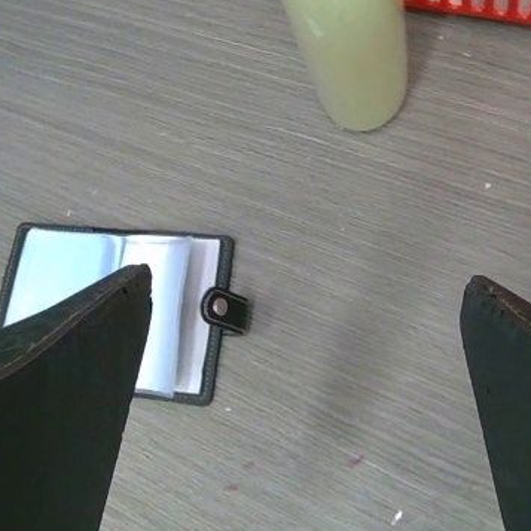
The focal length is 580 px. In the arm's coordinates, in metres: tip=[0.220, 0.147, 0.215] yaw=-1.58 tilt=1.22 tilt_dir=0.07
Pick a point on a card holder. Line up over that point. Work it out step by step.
Card holder: pixel (64, 259)
Spot straight below the gripper: (382, 359)
Error right in the picture ≈ -0.206 m
Error up in the picture ≈ 0.065 m
Picture right, in the arm's axes = (cos(yaw), sin(yaw)) = (cos(-1.58), sin(-1.58)) = (-0.009, -1.000)
Picture up, in the arm's axes = (-sin(yaw), cos(yaw)) = (1.000, -0.009)
Move = error right · picture right + error up · picture up = -0.206 · (-0.009, -1.000) + 0.065 · (1.000, -0.009) = (0.067, 0.205) m
Goal = tip + move = (0.220, 0.147) + (0.067, 0.205) = (0.287, 0.352) m
Distance to move = √(0.067² + 0.205²) = 0.216 m
Already lined up (within 0.02 m)? 0.216 ≥ 0.02, so no
